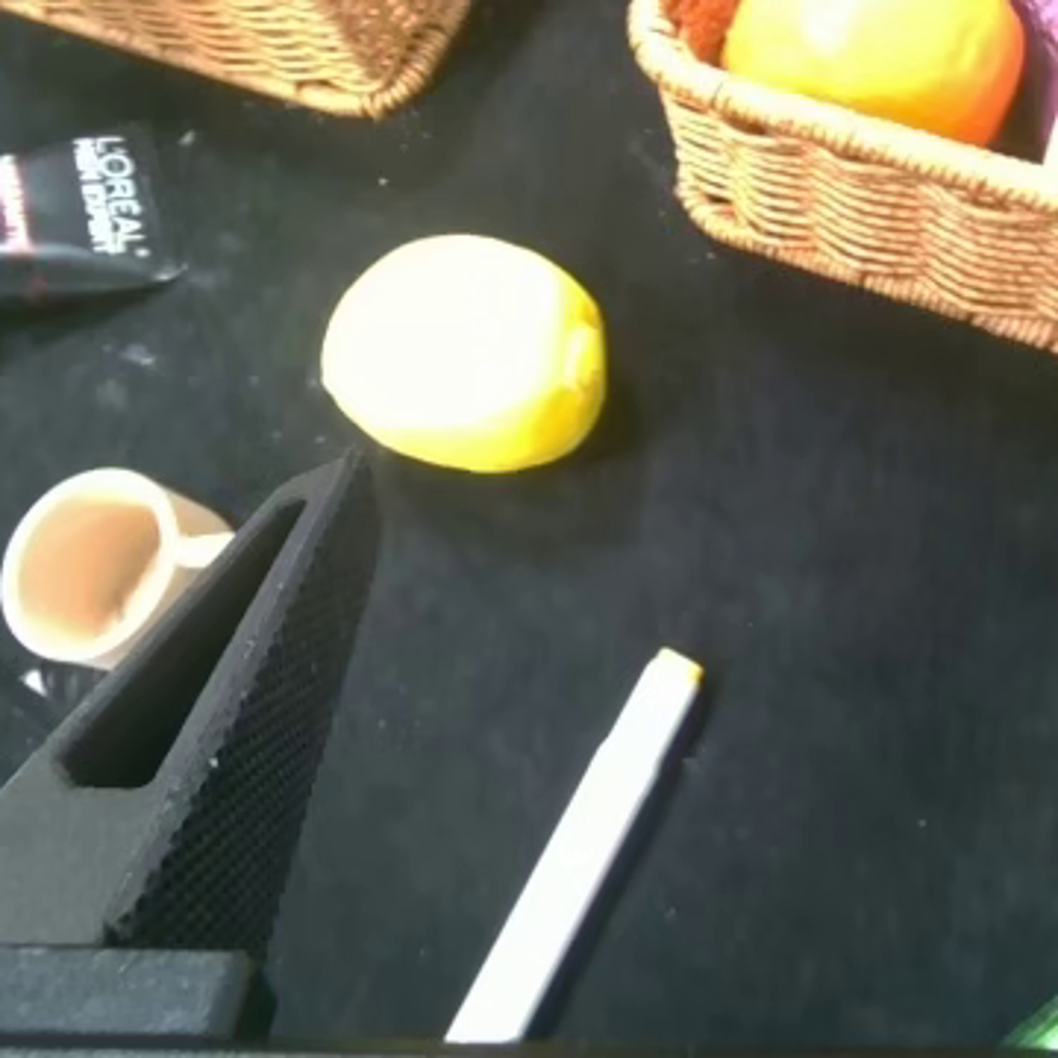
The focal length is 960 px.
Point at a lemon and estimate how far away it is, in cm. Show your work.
Location: (465, 339)
Edges: (444, 465), (490, 238)
Span in pixels = sqrt((490 - 444)^2 + (465 - 238)^2) = 232 px
Actual span: about 6.1 cm
Distance from the camera = focal length * actual span / span in pixels = 960 * 6.1 / 232 = 25.2 cm
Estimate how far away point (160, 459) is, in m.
0.316
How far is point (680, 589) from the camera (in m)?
0.266
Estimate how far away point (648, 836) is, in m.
0.249
